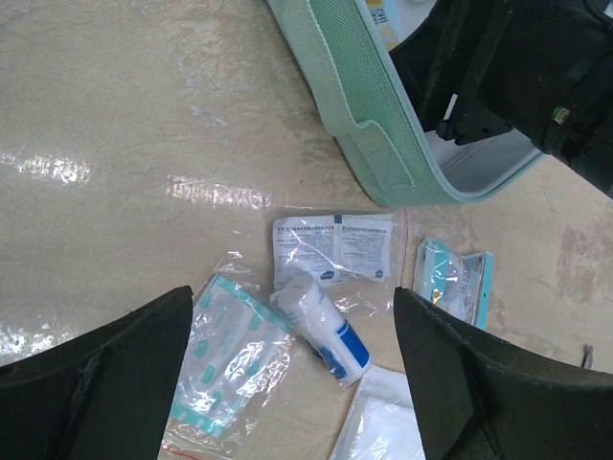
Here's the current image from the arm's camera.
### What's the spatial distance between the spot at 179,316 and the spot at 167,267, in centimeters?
11.3

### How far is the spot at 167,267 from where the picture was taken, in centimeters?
23.4

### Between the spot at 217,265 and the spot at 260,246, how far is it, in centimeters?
3.2

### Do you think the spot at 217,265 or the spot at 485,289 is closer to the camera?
spot at 217,265

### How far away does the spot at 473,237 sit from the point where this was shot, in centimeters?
35.0

